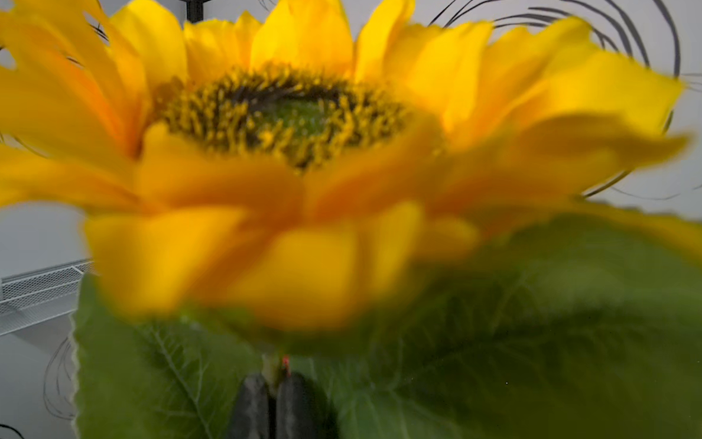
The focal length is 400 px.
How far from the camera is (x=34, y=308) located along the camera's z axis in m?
0.610

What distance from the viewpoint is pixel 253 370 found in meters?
0.088

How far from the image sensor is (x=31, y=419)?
687 millimetres

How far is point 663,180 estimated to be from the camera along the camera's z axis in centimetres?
52.8

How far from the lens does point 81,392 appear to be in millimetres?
81

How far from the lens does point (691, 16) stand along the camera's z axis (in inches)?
19.22

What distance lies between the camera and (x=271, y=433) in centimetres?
8.1

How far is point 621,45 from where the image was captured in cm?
52.0

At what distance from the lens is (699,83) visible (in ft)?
1.631

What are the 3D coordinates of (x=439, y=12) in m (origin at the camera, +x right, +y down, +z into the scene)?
(0.130, -0.294, 0.608)

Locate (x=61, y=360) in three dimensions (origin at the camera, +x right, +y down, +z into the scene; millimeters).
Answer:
(-572, 262, 721)
